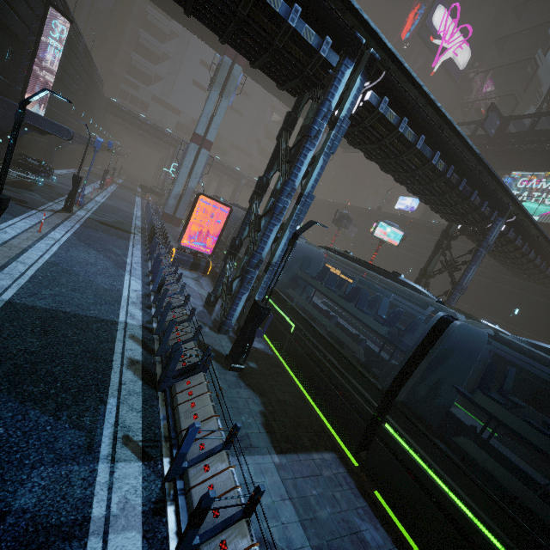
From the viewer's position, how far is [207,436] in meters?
5.57

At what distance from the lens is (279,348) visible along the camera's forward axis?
12203 mm

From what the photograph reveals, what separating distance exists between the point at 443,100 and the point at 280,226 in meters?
66.1

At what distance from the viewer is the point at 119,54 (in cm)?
7606

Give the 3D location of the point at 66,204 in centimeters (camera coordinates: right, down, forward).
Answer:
(-1345, -458, 1775)

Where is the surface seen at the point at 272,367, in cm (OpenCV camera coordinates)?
(-8, 361, 1075)

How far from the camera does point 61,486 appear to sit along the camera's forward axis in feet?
13.9

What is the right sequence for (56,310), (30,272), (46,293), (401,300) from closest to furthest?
(56,310), (46,293), (30,272), (401,300)

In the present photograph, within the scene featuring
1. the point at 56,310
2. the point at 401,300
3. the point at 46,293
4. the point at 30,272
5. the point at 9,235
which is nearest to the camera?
the point at 56,310

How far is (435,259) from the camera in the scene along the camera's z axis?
64.4ft

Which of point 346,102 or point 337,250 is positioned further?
point 337,250

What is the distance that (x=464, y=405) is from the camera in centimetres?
1149

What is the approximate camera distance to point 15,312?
24.0ft

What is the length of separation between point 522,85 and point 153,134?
64.5 m

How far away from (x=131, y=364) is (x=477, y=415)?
12.9 metres

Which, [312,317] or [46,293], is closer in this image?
[46,293]

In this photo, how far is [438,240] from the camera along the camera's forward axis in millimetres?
19203

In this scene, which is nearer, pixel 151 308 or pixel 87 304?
pixel 87 304

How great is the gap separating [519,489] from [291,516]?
4267 mm

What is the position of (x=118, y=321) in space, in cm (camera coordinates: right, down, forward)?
(-513, 153, 900)

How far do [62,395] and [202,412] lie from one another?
2.86 metres

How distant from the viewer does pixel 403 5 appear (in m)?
75.6

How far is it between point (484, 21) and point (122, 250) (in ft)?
263
